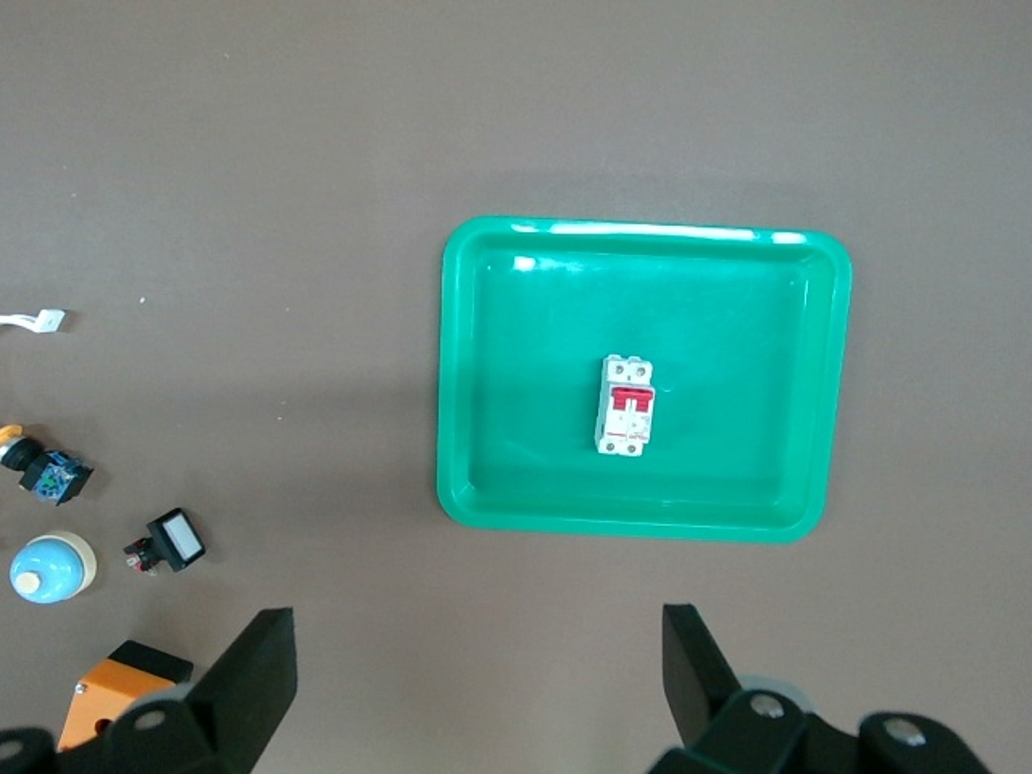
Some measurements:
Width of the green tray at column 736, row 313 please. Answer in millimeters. 332 millimeters.
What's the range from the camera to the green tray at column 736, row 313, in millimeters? 532 millimeters.
